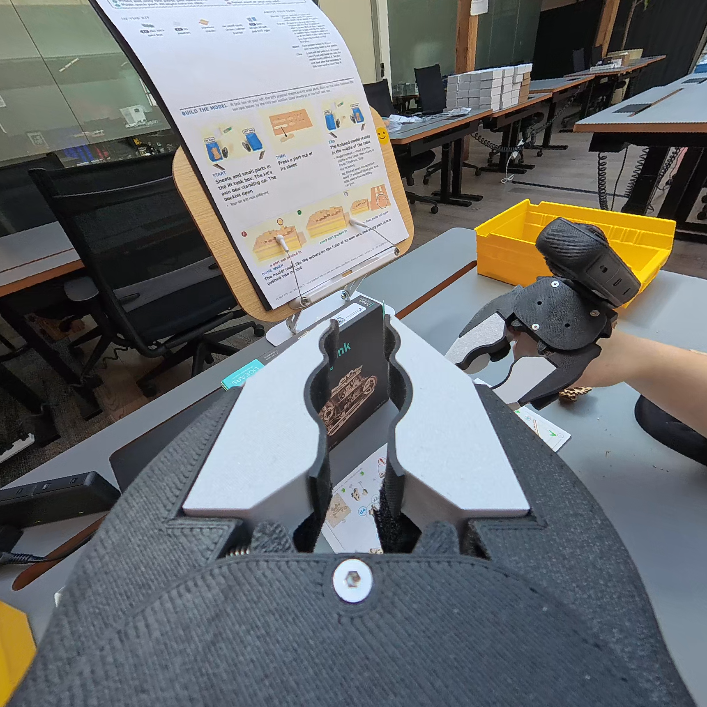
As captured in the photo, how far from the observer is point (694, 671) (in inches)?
9.78

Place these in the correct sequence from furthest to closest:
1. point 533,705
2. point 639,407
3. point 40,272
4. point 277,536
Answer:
point 40,272 > point 639,407 > point 277,536 > point 533,705

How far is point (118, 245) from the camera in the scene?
3.602 feet

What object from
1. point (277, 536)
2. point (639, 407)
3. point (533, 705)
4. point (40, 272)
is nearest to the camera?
point (533, 705)

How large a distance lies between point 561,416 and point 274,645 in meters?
0.48

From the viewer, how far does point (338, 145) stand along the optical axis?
1.569 feet

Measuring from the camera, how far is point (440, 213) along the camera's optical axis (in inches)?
122.89

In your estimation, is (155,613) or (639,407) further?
(639,407)

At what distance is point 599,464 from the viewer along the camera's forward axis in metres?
0.38

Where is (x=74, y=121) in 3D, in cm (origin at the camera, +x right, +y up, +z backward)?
(-250.1, 209.7, -303.2)

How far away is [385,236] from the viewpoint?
1.794 ft

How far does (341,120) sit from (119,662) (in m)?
0.57

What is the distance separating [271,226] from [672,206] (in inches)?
112.78

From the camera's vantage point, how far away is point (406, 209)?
0.57 metres

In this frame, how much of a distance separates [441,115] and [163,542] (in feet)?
11.05

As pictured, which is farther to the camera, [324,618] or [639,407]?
[639,407]

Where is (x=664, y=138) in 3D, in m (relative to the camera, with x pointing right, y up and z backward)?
(1.231, 0.854, -1.257)

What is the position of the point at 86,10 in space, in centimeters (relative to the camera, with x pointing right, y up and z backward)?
(-224.7, 290.5, -282.6)

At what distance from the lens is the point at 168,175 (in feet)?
3.49

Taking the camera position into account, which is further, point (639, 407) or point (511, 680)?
point (639, 407)

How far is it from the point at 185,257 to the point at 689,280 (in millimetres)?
1466

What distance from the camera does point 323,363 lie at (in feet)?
0.34

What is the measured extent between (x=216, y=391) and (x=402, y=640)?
22.17 inches
